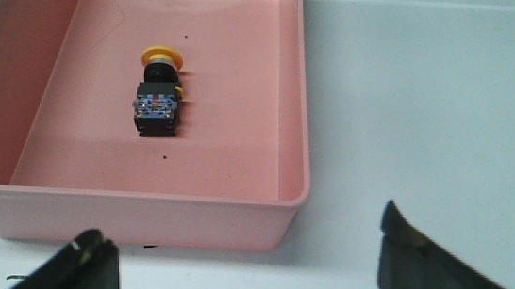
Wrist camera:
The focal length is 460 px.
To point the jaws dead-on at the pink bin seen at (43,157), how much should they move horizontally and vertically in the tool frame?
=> Left: 16.8 cm and down: 8.7 cm.
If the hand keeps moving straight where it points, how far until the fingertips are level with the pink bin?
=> About 26.3 cm.
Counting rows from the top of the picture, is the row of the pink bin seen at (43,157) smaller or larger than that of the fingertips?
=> Smaller.
